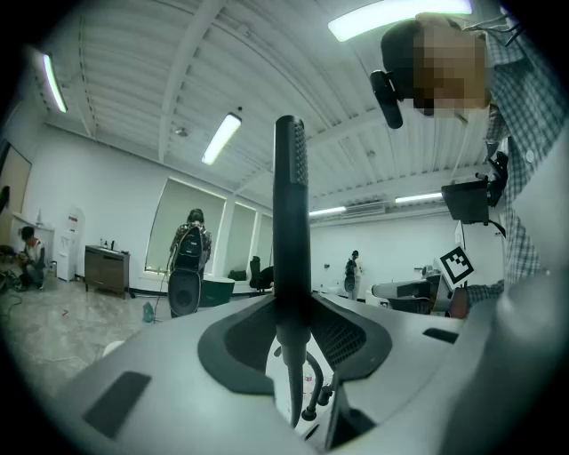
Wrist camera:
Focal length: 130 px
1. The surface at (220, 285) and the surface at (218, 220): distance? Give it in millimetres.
My estimate is 1617 mm.
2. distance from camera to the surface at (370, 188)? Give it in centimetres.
Approximately 260.5 cm.
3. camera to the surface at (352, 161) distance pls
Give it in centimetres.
212.1 cm from the camera.
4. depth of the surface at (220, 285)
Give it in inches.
The depth is 93.7 in.
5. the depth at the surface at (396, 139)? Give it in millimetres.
Maybe 1468 mm.
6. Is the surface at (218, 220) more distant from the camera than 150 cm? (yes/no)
Yes.
